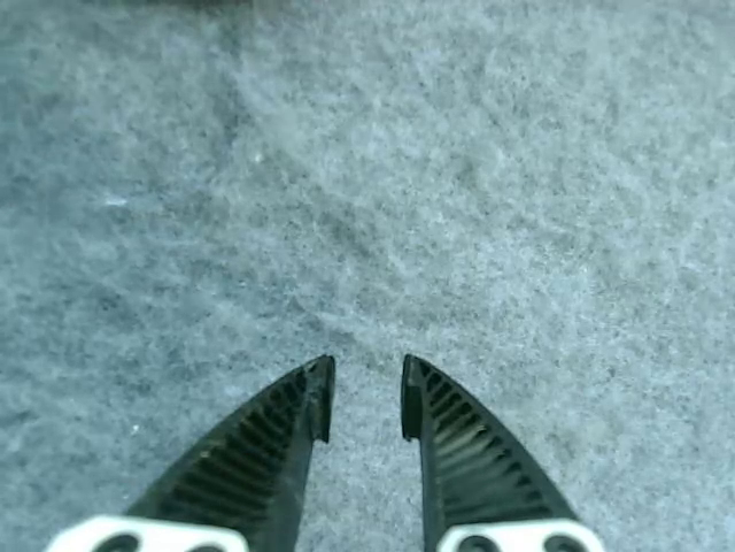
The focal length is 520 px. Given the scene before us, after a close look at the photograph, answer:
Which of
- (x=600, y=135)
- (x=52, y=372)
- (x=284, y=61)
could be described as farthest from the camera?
(x=600, y=135)

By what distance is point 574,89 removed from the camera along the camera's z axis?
17.8cm

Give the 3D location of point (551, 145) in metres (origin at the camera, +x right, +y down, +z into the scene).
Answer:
(0.057, -0.043, 0.171)

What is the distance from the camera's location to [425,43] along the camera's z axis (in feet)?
0.537

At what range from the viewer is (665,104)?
18.9cm

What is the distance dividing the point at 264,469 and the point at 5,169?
0.323 feet

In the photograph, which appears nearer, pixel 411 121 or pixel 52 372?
pixel 52 372

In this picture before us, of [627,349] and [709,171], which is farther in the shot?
[709,171]

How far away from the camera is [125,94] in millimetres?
134

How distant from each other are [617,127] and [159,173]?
14.9 centimetres

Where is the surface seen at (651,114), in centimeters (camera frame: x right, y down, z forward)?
(9.7, -5.8, 18.6)

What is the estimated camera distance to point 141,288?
12.9 centimetres

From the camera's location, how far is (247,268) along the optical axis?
0.136 m

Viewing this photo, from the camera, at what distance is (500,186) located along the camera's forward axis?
6.41 inches

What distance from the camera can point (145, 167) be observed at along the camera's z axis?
0.437ft

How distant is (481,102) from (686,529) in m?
0.149

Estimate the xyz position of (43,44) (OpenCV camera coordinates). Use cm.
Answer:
(-8.5, -5.9, 13.0)

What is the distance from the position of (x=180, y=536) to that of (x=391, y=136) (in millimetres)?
118

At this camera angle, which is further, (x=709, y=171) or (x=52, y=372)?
(x=709, y=171)

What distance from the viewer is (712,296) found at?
18.1 centimetres

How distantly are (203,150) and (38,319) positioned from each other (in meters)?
0.057

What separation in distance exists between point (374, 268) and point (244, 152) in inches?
1.88

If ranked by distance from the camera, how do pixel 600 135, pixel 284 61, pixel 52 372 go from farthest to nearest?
pixel 600 135
pixel 284 61
pixel 52 372
